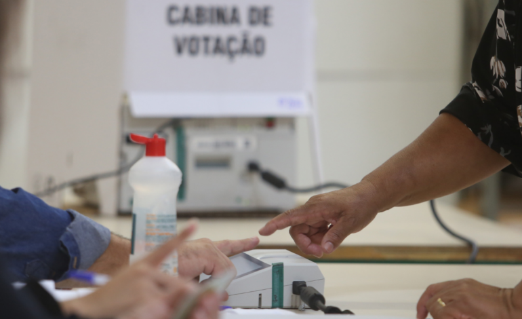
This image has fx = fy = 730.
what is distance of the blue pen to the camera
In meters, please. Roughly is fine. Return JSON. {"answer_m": 1.0}
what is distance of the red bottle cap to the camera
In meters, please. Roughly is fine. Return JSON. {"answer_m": 1.1}
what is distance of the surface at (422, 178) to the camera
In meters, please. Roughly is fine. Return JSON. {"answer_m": 1.5}
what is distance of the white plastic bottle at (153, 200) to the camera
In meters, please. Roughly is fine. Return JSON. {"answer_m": 1.1}
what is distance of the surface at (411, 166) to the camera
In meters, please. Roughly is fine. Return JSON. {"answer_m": 1.5}
